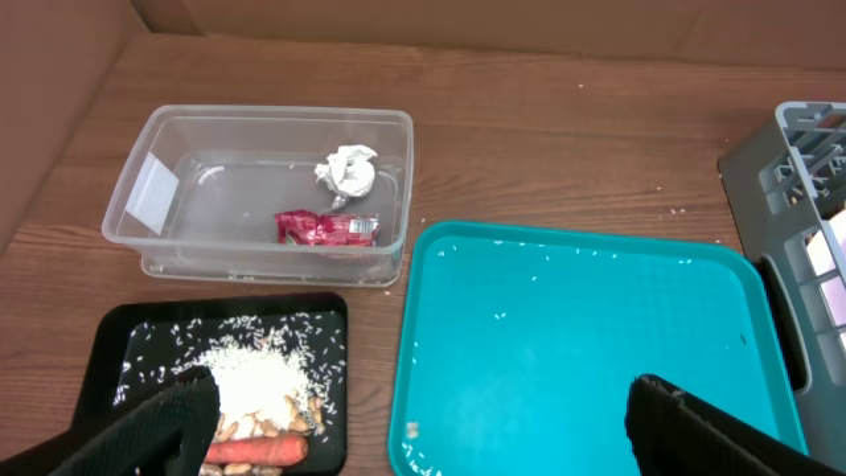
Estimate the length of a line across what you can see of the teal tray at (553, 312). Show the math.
Actual size ~ 41.4 cm
Edge pixels: (399, 349), (779, 349)
Apparent size = 779 - 399 = 380 px
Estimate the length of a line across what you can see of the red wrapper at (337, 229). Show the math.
Actual size ~ 11.5 cm
Edge pixels: (278, 225), (376, 233)
Apparent size = sqrt((376 - 278)**2 + (233 - 225)**2) = 98 px
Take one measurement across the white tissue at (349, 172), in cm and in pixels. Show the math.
Actual size ~ 6.3 cm
Edge pixels: (338, 150), (361, 196)
Apparent size = sqrt((361 - 338)**2 + (196 - 150)**2) = 51 px
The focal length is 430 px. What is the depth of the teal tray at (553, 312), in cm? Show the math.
Depth = focal length * actual size / apparent size = 430 * 41.4 / 380 = 46.8 cm
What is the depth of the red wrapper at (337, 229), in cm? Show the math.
Depth = focal length * actual size / apparent size = 430 * 11.5 / 98 = 50.5 cm
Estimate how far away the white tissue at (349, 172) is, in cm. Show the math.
Depth = focal length * actual size / apparent size = 430 * 6.3 / 51 = 53.1 cm
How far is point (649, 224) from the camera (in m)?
0.55
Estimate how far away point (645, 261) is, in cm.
52.5
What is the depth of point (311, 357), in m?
0.47
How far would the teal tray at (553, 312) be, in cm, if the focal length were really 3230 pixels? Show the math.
Depth = focal length * actual size / apparent size = 3230 * 41.4 / 380 = 351.9 cm
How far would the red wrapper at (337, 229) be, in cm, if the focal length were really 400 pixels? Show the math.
Depth = focal length * actual size / apparent size = 400 * 11.5 / 98 = 46.9 cm
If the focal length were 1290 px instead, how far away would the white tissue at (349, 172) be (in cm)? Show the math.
Depth = focal length * actual size / apparent size = 1290 * 6.3 / 51 = 159.4 cm
